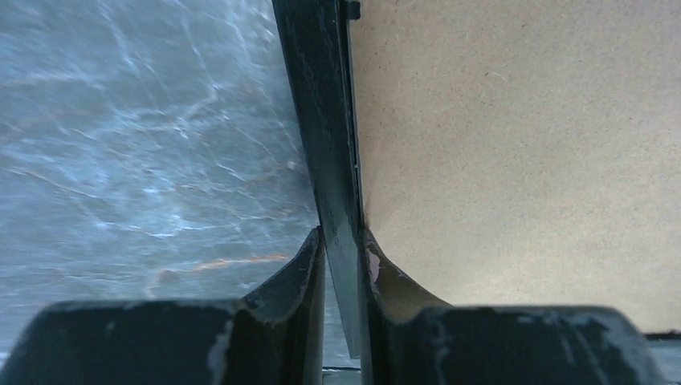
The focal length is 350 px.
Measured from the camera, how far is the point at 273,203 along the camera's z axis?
15.1 cm

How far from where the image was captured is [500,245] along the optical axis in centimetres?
17.2

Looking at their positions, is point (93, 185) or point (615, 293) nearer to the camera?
point (93, 185)

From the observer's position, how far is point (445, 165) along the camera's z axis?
13.4 cm

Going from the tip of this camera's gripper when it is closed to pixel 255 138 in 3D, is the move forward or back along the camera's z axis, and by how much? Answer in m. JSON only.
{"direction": "back", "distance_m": 0.023}

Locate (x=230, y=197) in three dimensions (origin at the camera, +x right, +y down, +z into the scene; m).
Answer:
(-0.050, 0.002, 0.149)

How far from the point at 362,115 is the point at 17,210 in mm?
159

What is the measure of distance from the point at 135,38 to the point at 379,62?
0.236 ft

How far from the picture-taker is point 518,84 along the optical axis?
10.8cm

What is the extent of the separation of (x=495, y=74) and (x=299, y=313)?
9.0 centimetres

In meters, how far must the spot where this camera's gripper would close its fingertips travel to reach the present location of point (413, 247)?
0.042

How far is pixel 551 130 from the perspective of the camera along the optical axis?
0.403 feet

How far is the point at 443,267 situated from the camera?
0.185m

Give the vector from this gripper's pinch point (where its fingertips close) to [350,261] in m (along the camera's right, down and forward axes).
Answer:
(0.004, 0.015, 0.019)

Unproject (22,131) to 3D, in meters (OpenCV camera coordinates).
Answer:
(-0.116, -0.022, 0.123)

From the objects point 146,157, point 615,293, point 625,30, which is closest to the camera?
point 625,30

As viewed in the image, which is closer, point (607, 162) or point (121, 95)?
point (121, 95)

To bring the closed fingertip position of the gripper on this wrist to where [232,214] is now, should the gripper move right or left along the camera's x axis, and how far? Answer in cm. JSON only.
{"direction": "left", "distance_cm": 4.9}

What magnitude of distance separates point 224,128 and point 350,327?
0.502 ft

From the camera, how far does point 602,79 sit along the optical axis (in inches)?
4.30

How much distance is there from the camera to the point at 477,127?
119 mm

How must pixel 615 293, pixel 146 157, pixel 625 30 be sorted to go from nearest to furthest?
pixel 625 30 → pixel 146 157 → pixel 615 293

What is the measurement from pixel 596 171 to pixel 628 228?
50 mm

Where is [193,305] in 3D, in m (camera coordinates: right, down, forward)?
(-0.015, 0.011, 0.034)

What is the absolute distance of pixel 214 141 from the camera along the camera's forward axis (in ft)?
0.417

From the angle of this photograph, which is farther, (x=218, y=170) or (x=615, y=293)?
(x=615, y=293)

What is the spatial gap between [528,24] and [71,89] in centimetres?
14.2
